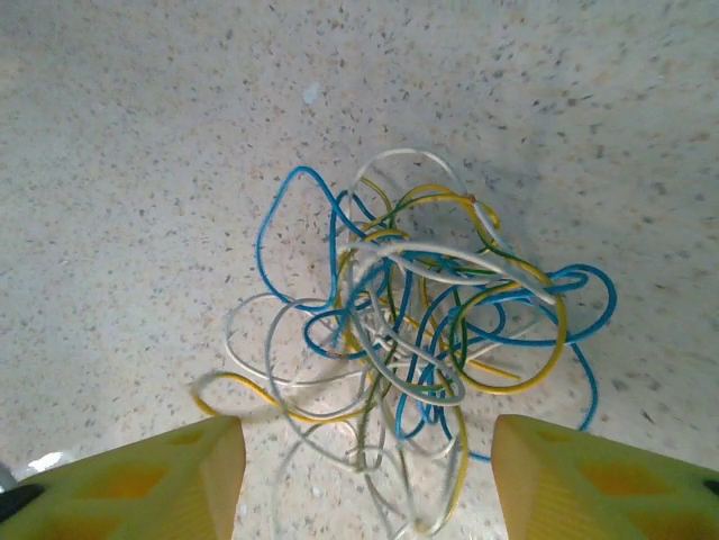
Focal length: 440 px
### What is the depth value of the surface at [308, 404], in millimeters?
Close to 190 millimeters.

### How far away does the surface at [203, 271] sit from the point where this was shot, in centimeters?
Roughly 22 centimeters from the viewpoint.

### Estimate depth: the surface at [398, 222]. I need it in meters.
Estimated at 0.18 meters.

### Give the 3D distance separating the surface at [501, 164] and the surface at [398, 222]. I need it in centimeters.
It comes to 4 centimeters.

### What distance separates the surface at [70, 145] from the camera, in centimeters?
Looks like 27 centimeters.

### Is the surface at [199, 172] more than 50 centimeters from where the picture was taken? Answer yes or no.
no

